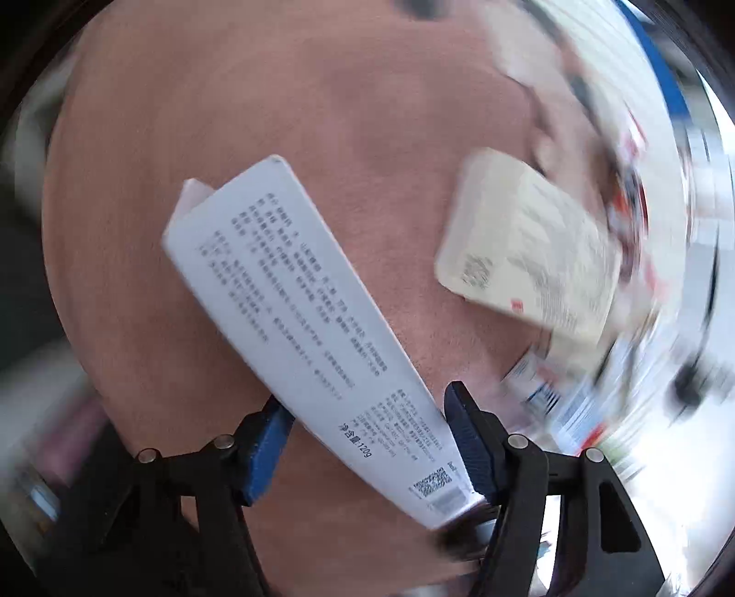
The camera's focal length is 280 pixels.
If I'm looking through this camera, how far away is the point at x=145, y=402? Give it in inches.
5.4 inches

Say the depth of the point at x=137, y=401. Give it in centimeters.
13.4 centimeters

